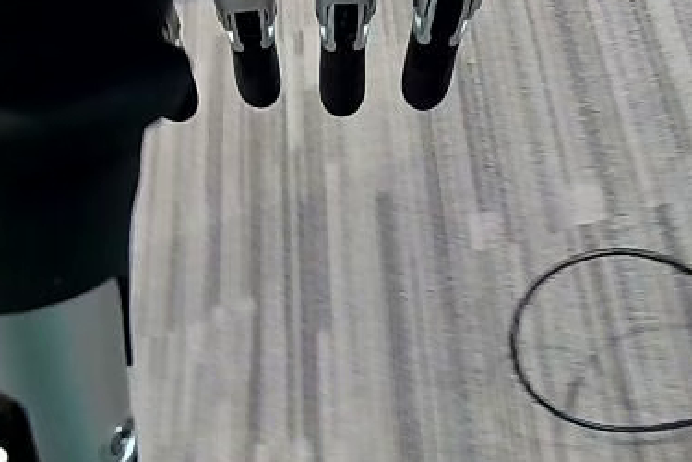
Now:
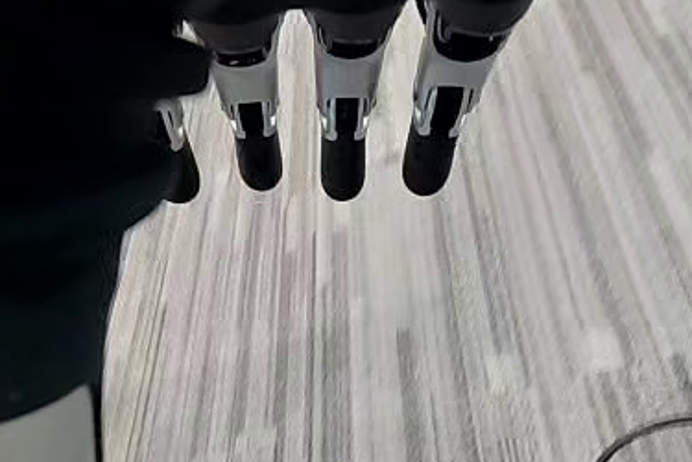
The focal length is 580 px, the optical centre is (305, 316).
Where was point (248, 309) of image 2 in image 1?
[218, 174]
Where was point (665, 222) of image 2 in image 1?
[660, 65]
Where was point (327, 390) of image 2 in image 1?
[305, 255]
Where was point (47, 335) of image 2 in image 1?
on the gripper
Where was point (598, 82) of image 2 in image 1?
out of view
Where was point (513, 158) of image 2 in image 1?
out of view
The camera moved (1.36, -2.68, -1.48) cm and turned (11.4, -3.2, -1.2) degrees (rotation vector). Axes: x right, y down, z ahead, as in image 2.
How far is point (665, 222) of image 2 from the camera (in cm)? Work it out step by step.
Match in image 1: (660, 65)
Lens distortion: small
Without the rotation = (660, 65) rotated by (-11.4, 3.2, 1.2) degrees = (686, 194)
Disparity in y = 194 - 222 = -28 px
Pixels from centre = 194 - 316 = -122 px
Depth = (focal length * move down - pixels from centre * move ahead) / disparity = (580 * (-2.68) - (-122) * (-1.48)) / (-28) = (-1554.4 - 180.56) / (-28) = -1734.96 / (-28) = 62.0 cm
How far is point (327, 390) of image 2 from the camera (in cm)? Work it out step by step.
Match in image 1: (305, 255)
Lens distortion: small
Without the rotation = (305, 255) rotated by (-11.4, 3.2, 1.2) degrees = (338, 371)
Disparity in y = 371 - 390 = -19 px
Pixels from centre = 371 - 316 = 55 px
Depth = (focal length * move down - pixels from centre * move ahead) / disparity = (580 * (-2.68) - 55 * (-1.48)) / (-19) = (-1554.4 - (-81.4)) / (-19) = -1473 / (-19) = 77.5 cm
